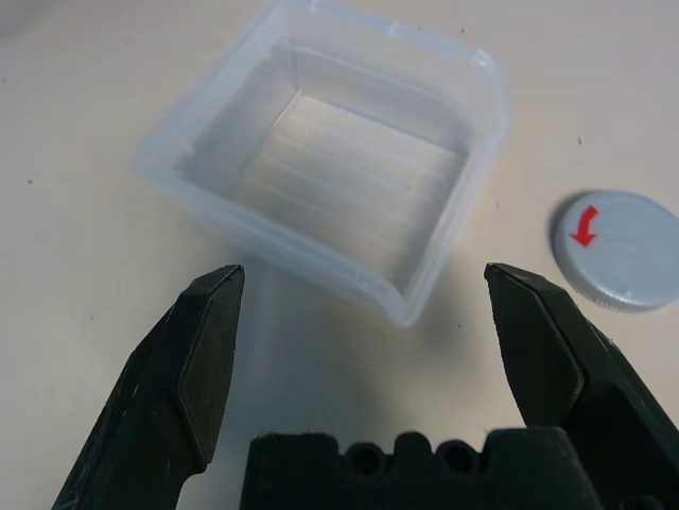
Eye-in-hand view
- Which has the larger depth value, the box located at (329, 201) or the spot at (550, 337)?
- My answer is the box located at (329, 201).
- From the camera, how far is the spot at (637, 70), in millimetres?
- Roughly 170 mm.
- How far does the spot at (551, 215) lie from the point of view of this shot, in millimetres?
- The camera is 141 mm from the spot at (551, 215).
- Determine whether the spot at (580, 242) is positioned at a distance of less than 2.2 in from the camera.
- no
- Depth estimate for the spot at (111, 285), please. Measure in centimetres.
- It's about 14.3 cm away.
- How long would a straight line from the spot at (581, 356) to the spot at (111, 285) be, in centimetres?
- Roughly 13.9 cm in a straight line.
